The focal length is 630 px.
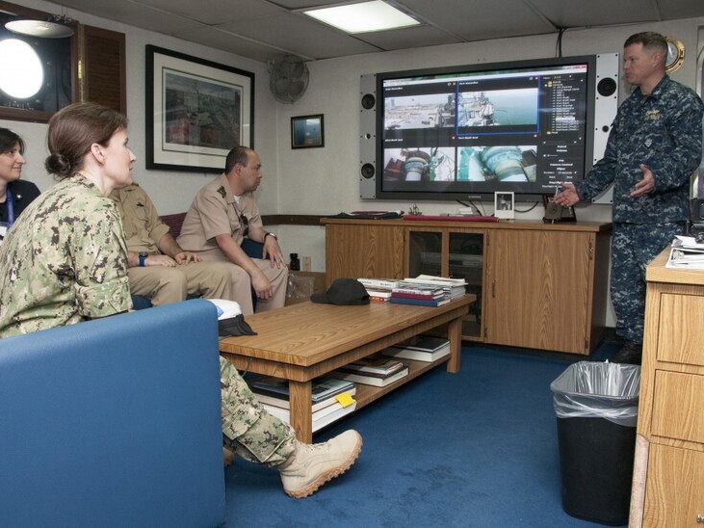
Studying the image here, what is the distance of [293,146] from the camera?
17.6ft

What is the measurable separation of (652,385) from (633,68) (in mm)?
2023

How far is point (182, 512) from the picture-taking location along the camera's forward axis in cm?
150

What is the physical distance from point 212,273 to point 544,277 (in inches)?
76.5

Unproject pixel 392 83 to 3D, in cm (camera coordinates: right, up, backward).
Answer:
(30, 135, -474)

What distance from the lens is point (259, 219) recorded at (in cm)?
431

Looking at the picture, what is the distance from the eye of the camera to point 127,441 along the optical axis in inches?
53.5

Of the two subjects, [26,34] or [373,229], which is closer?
[26,34]

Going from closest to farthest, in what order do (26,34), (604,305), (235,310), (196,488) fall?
1. (196,488)
2. (235,310)
3. (26,34)
4. (604,305)

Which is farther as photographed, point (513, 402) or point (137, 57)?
point (137, 57)

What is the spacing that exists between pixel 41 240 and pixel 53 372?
431 mm

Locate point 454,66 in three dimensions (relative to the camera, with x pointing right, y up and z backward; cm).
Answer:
(72, 139, -448)

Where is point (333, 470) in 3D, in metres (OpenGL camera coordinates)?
(-0.06, -0.67, -2.05)

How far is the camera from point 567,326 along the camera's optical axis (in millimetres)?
3717

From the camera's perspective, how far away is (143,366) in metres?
1.38

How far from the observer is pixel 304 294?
4663mm

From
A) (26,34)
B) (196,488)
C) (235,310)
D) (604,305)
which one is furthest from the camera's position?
(604,305)

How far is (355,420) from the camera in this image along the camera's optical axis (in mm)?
2734

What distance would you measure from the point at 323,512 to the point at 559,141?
309 cm

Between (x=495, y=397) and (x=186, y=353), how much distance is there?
196 centimetres

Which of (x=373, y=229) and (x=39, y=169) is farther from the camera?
(x=373, y=229)

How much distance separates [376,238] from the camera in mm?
4340

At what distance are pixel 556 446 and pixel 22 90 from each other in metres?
3.28
